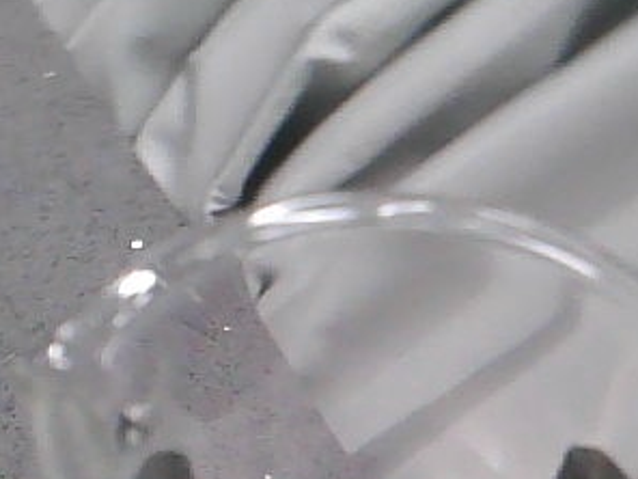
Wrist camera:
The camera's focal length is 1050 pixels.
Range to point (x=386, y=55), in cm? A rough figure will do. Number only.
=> 50
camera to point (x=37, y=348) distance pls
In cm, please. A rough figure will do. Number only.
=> 46
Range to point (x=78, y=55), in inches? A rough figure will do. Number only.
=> 23
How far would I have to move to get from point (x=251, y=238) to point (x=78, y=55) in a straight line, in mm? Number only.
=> 489
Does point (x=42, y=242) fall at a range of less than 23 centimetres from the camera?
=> no
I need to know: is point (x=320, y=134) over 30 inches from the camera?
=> no
